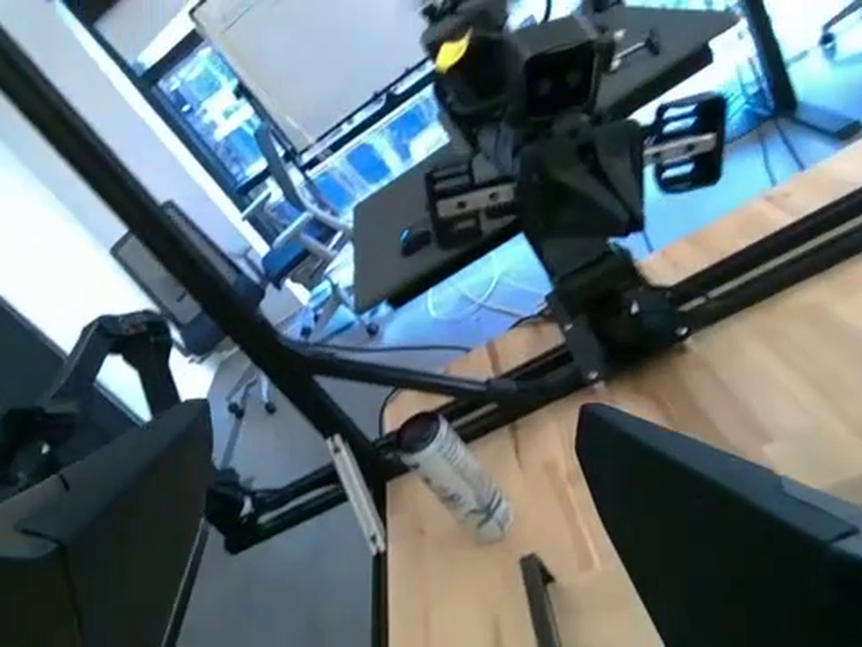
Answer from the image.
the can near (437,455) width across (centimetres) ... 5
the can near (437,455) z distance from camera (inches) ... 22
